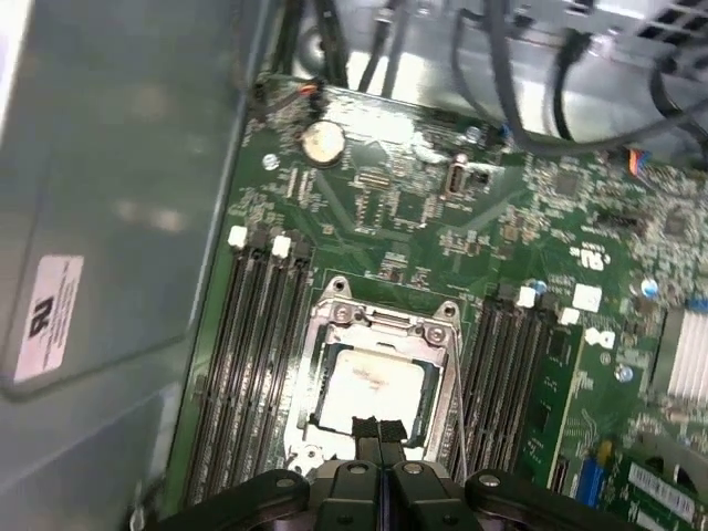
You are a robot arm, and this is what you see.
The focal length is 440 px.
nearer the camera? point [242, 34] or point [167, 86]
point [167, 86]
how far past point [377, 435] is point [316, 69], depth-wise
(in inches) Roughly is fine. Digits only.
3
I want to know how far point [188, 251] is from the camera. (in inches) Roughly is fine. Digits only.
7
